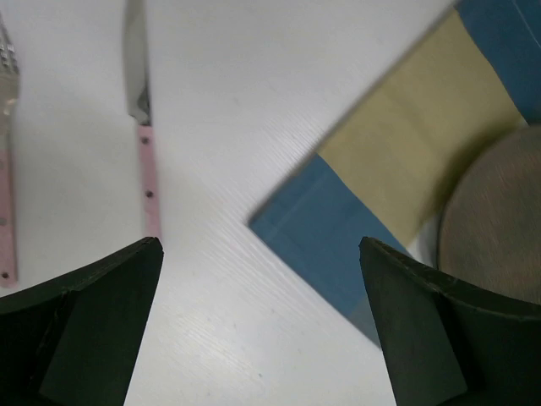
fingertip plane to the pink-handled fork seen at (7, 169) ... 108 mm
